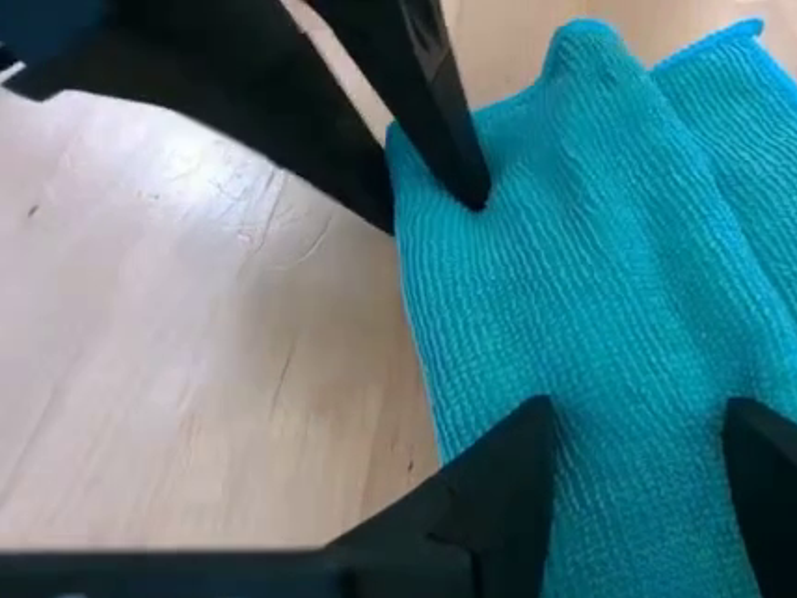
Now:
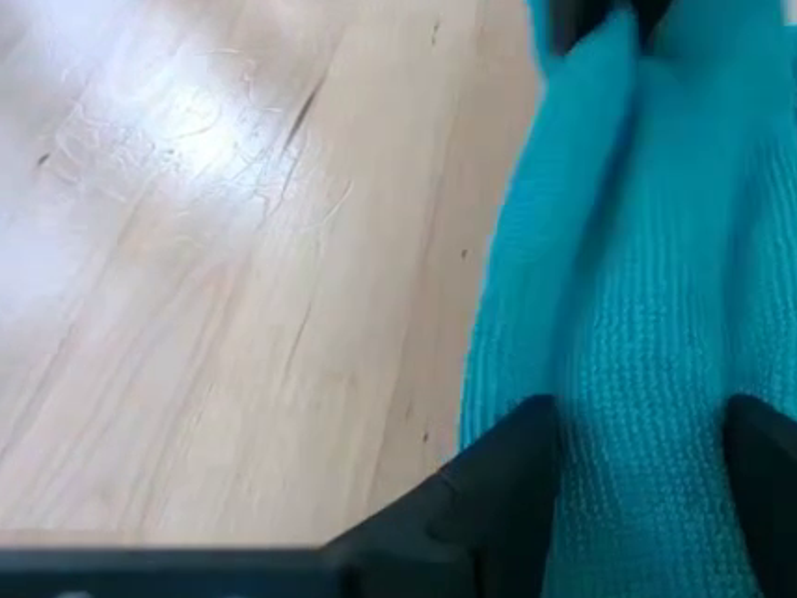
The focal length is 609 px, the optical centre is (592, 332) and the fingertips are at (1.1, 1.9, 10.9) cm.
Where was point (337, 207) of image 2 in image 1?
[318, 243]
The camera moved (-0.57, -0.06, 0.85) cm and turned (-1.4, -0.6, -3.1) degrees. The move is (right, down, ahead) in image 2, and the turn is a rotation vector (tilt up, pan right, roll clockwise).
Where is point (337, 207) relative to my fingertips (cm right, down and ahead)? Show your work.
Same point in image 1: (318, 243)
Lens distortion: small
Without the rotation = (318, 243) rotated by (1.4, 0.6, 3.1) degrees = (330, 214)
Disparity in x = 330 − 337 = -7 px, too small to triangulate
Depth by eye ≈ 14.7 cm
Right of the camera = (x − centre x) × depth / focal length = (337 − 592) × 14.7 / 609 = -6.2 cm
Down from the camera = (y − centre y) × depth / focal length = (207 − 332) × 14.7 / 609 = -3.0 cm
Offset = (right, down, depth) − fingertips = (-6.2, -3.0, 14.7) − (1.1, 1.9, 10.9) = (-7.3, -4.9, 3.8) cm
Would closing now pinch that exact spot? no
